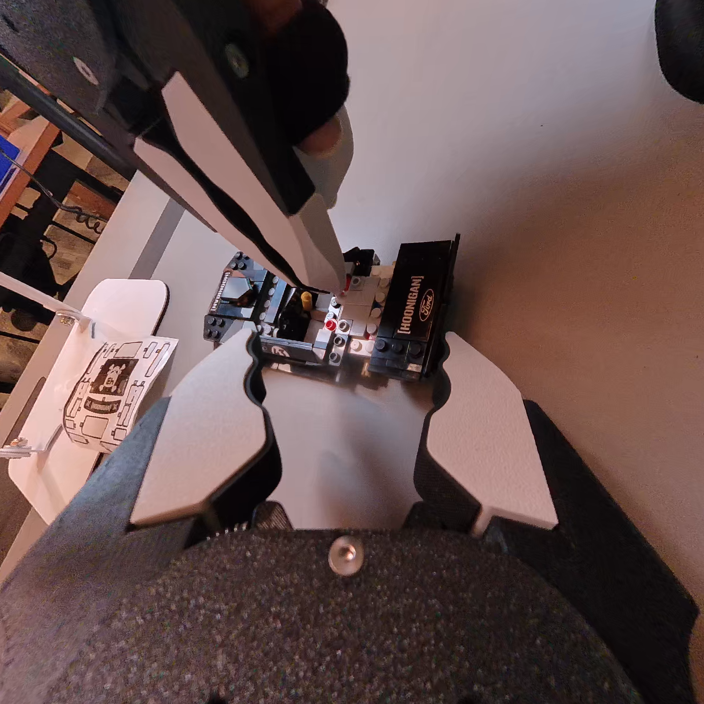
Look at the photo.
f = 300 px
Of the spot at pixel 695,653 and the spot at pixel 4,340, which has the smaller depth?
The spot at pixel 695,653 is in front.

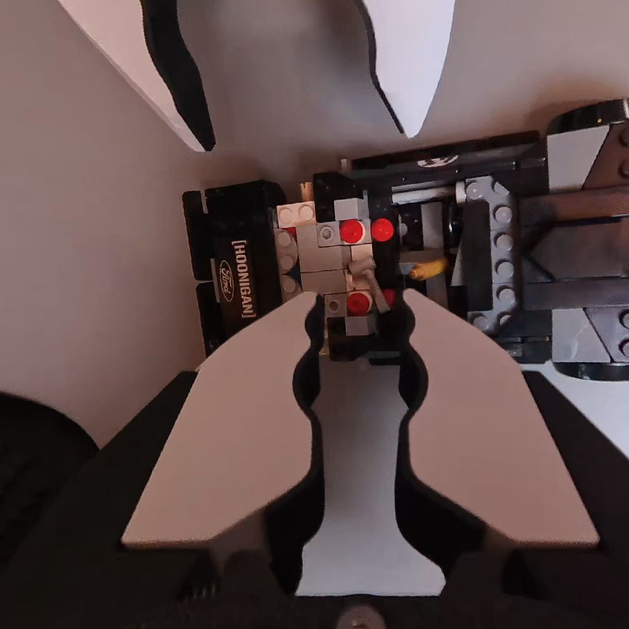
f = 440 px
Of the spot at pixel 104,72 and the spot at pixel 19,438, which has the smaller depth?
The spot at pixel 104,72 is in front.

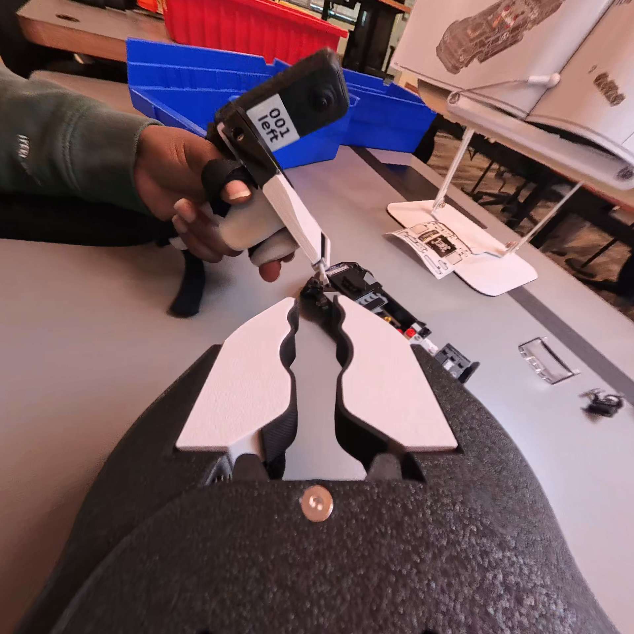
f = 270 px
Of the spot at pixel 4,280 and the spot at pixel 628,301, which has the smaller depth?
The spot at pixel 4,280 is in front.

